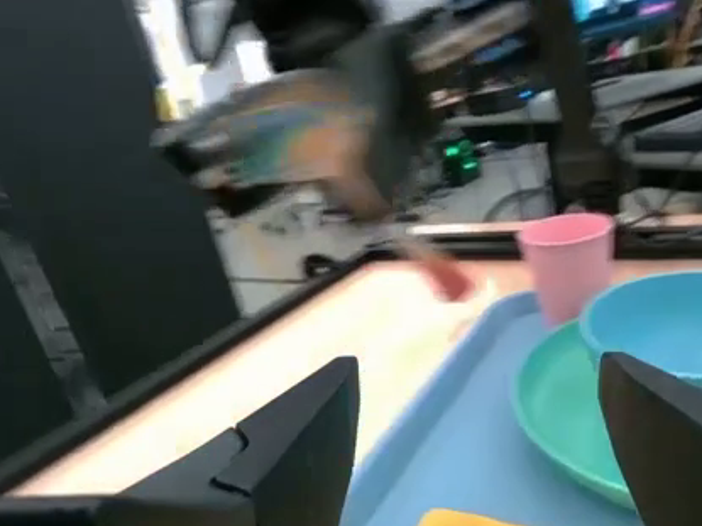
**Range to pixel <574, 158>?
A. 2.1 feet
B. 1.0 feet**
A.

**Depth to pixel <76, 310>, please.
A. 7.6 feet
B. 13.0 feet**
A.

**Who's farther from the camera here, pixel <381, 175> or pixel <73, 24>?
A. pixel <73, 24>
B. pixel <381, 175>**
A.

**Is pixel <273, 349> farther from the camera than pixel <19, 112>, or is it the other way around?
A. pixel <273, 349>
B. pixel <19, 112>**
B.

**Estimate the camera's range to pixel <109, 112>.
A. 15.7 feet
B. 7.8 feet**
B.

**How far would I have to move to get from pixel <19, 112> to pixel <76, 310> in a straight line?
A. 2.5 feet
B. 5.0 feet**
A.

